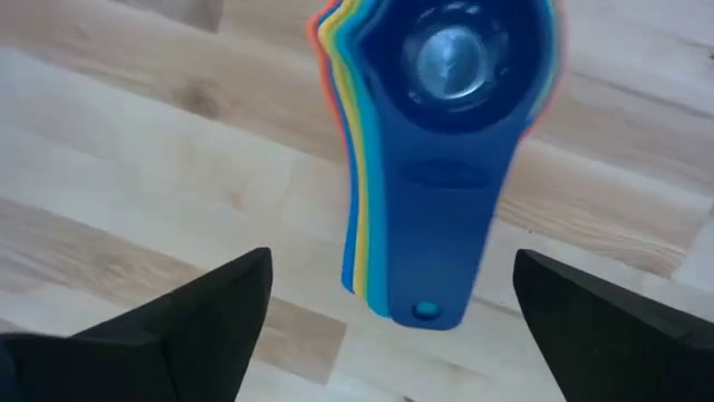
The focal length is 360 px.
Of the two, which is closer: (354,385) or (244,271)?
(244,271)

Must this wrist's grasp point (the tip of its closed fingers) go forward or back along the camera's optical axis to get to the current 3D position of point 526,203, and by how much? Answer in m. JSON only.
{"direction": "forward", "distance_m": 0.073}

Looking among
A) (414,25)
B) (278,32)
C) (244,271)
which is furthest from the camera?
(278,32)

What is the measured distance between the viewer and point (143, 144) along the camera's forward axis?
203 millimetres

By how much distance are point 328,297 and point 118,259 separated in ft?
0.43

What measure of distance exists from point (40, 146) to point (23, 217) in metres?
0.05

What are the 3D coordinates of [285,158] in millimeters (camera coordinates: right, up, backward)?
(-42, 25, -195)

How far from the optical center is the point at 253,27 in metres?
0.18

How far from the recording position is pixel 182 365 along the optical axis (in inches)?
2.45

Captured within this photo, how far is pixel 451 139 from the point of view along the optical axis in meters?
0.11

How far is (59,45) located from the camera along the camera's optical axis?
19.6 cm

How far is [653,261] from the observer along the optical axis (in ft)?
0.59

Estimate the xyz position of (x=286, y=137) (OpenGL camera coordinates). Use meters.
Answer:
(-0.041, 0.035, -0.193)

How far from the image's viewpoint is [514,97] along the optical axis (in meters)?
0.11

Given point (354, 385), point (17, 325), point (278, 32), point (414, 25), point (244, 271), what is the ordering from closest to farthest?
point (244, 271) → point (414, 25) → point (278, 32) → point (354, 385) → point (17, 325)

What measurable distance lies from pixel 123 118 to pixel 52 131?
46 mm

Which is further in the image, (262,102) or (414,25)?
(262,102)

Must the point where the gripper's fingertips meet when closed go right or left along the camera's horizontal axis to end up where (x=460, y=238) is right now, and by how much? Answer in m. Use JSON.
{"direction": "right", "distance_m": 0.022}

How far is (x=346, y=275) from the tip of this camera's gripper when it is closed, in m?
0.04

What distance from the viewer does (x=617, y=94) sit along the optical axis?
0.17 m

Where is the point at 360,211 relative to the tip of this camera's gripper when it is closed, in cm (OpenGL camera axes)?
(-1.1, 1.6, -1.9)

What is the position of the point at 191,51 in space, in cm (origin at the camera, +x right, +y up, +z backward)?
(-9.0, 8.0, -18.9)

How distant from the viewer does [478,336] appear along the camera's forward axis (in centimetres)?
20.0

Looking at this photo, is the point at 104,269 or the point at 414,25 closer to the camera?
the point at 414,25

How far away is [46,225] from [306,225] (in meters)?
0.17

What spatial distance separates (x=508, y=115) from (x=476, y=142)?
0.49 inches
